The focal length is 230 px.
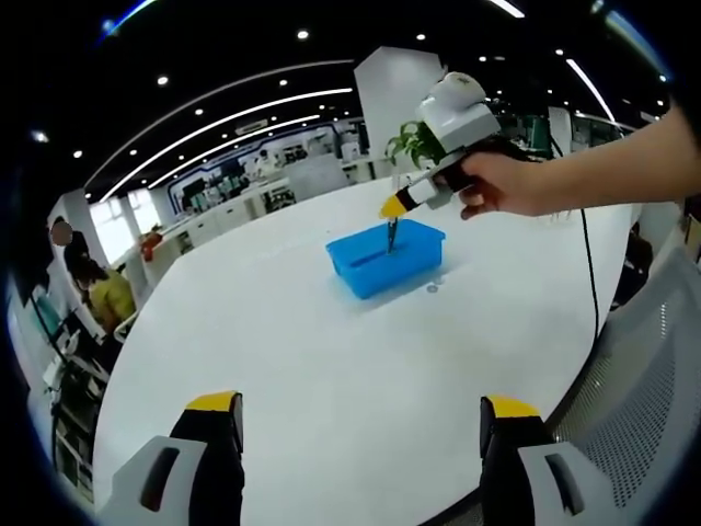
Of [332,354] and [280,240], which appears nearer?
[332,354]

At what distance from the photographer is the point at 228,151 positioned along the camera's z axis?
3.742m

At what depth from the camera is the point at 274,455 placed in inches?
6.30

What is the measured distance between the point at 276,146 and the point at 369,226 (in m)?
4.786

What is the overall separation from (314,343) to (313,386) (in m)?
0.063

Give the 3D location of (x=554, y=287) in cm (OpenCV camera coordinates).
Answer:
(28.5, 0.5, 25.7)

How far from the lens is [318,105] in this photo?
12.005 ft

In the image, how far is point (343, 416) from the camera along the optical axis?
0.190 meters

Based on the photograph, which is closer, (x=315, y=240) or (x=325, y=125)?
(x=315, y=240)

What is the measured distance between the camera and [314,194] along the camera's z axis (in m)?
1.624

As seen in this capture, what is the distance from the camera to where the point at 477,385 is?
18.6 centimetres

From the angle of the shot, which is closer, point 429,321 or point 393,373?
point 393,373

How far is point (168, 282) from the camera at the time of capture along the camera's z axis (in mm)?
619

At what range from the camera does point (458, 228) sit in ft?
1.541

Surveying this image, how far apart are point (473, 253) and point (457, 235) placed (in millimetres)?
85

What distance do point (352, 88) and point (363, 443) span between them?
5.103m

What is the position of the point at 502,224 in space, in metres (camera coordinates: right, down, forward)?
(0.324, -0.141, 0.457)
